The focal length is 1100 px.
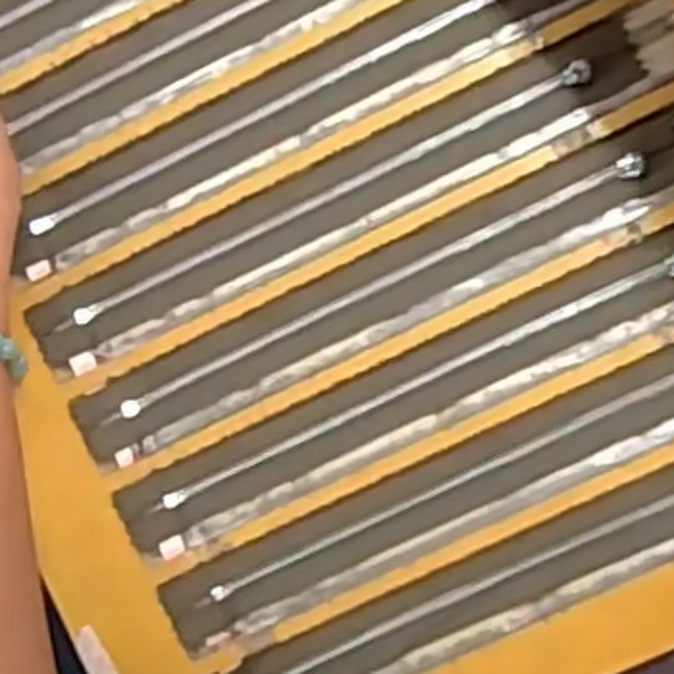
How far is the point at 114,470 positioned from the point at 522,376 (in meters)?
0.165

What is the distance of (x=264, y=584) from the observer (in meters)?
0.448

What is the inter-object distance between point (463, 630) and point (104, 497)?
0.496ft

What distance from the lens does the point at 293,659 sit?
1.475 feet

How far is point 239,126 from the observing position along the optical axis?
1.423ft

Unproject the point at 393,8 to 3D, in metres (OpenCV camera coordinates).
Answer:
(0.022, -0.130, 0.431)

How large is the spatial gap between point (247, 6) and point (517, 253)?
144 millimetres

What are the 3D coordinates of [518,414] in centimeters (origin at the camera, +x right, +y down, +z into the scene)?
(7.0, 3.0, 44.4)

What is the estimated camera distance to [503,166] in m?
0.437

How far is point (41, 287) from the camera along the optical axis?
1.413 feet

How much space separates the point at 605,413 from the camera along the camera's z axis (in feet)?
1.460

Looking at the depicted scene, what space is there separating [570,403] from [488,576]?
0.249 feet

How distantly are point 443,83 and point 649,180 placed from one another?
0.286ft

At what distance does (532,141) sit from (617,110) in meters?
0.033

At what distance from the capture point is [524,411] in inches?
17.49

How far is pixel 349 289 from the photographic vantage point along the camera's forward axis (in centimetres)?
44.2

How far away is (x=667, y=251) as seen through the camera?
43.8 centimetres

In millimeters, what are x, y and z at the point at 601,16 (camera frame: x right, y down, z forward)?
(101, -124, 430)
